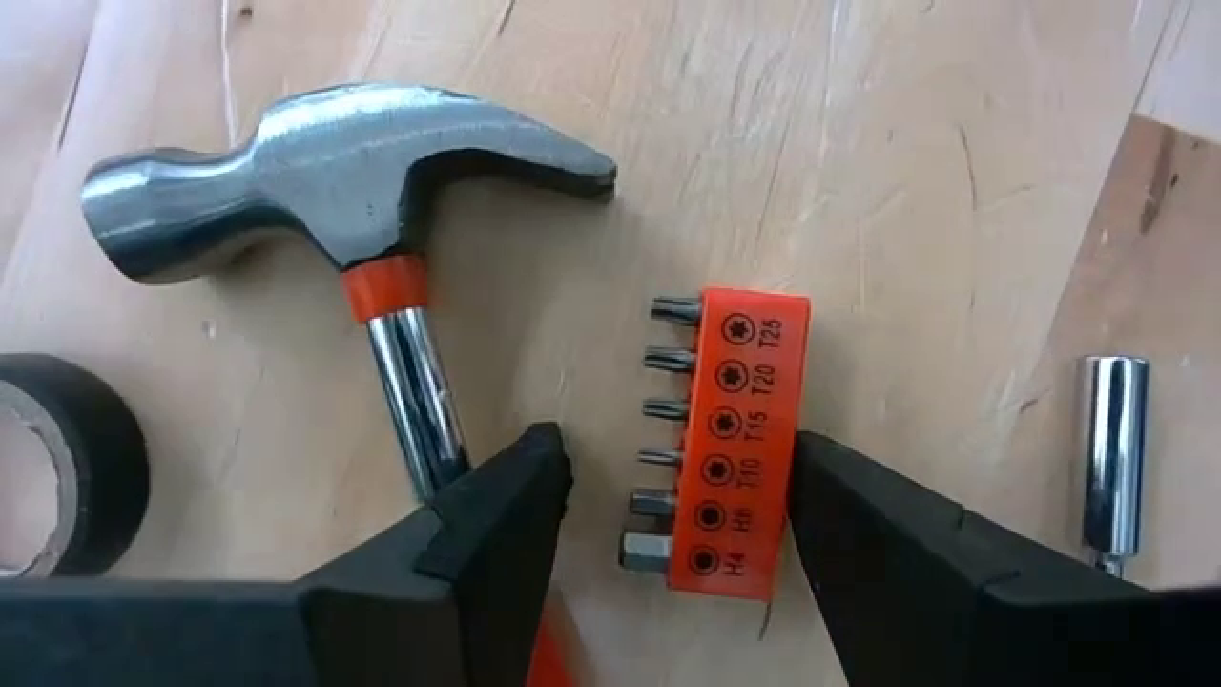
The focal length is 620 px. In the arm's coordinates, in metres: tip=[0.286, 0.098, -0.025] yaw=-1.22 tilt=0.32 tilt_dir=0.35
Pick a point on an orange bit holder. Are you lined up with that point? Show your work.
Orange bit holder: pixel (735, 439)
Spot straight below the gripper: (672, 456)
Gap right in the picture ≈ 0.007 m
Gap up in the picture ≈ 0.006 m
Picture right, in the arm's axes = (cos(yaw), sin(yaw)) = (cos(-1.22), sin(-1.22)) = (0.344, -0.939)
Picture up, in the arm's axes = (-sin(yaw), cos(yaw)) = (0.939, 0.344)
Move = gap right × picture right + gap up × picture up = 0.007 × (0.344, -0.939) + 0.006 × (0.939, 0.344) = (0.008, -0.005) m
Goal = tip + move = (0.286, 0.098) + (0.008, -0.005) = (0.294, 0.093) m
Length of the move = √(0.008² + (-0.005)²) = 0.009 m
Lined up (within 0.02 m)? 0.009 < 0.02, so yes
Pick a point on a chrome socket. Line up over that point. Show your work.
Chrome socket: pixel (1111, 458)
Spot straight below the gripper: (672, 456)
Gap right in the picture ≈ 0.071 m
Gap up in the picture ≈ 0.001 m
Picture right, in the arm's axes = (cos(yaw), sin(yaw)) = (cos(-1.22), sin(-1.22)) = (0.344, -0.939)
Picture up, in the arm's axes = (-sin(yaw), cos(yaw)) = (0.939, 0.344)
Move = gap right × picture right + gap up × picture up = 0.071 × (0.344, -0.939) + 0.001 × (0.939, 0.344) = (0.025, -0.066) m
Goal = tip + move = (0.286, 0.098) + (0.025, -0.066) = (0.311, 0.032) m
Length of the move = √(0.025² + (-0.066)²) = 0.071 m
Lined up to begin with (within 0.02 m)? 0.071 ≥ 0.02, so no
